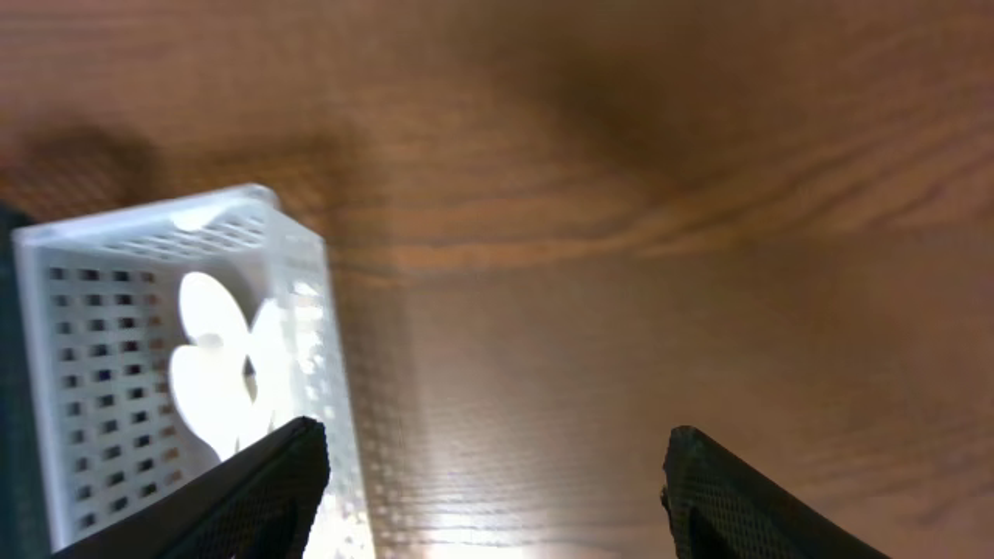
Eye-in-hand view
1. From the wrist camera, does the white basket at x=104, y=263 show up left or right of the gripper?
For alignment with the white basket at x=104, y=263, the direction of travel is left.
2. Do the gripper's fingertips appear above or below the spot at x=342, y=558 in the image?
The gripper's fingertips appear above the spot at x=342, y=558 in the image.
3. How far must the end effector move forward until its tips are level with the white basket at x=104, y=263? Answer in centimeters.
Along the tool axis, the white basket at x=104, y=263 sits beyond the tool tip by 18.2 cm.
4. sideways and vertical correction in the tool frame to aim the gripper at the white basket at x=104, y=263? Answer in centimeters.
The in-plane displacement from the gripper axis to the white basket at x=104, y=263 amounts to 21.6 cm left and 3.7 cm down.
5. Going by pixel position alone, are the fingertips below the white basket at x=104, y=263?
Yes.
